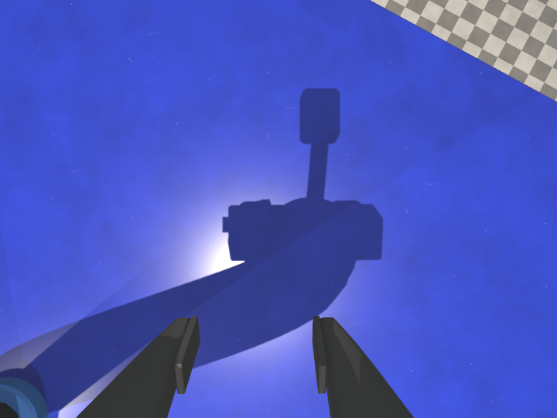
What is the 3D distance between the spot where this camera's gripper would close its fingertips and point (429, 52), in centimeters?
39.7

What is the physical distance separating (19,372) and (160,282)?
7.12 inches

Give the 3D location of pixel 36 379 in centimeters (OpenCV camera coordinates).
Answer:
(-26.3, 18.5, 41.0)

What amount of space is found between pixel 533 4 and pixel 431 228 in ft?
4.22

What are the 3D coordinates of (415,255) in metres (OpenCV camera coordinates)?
(0.151, 0.051, 0.415)

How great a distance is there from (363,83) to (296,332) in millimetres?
284

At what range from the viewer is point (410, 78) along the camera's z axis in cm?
41.9

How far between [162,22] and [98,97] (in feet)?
0.36

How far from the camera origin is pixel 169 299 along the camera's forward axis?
41.2 cm

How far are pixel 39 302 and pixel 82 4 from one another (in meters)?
0.33

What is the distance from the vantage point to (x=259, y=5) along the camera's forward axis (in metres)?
0.42

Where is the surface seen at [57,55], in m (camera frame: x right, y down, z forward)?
(-0.244, -0.170, 0.417)

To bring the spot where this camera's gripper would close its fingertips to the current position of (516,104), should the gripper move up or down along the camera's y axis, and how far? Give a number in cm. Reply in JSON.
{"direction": "up", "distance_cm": 16.0}

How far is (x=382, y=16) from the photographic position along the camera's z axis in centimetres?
42.0

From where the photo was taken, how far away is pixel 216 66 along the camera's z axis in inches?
16.46

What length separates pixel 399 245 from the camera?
415 millimetres

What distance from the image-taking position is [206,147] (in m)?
0.42

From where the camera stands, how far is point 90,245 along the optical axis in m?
0.41

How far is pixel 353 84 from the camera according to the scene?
0.42 metres

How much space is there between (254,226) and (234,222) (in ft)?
0.07

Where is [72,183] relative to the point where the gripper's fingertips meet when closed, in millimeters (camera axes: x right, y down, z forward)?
(-218, -72, 276)

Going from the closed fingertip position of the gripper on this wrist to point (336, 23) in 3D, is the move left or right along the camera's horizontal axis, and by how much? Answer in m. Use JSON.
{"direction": "right", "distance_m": 0.073}
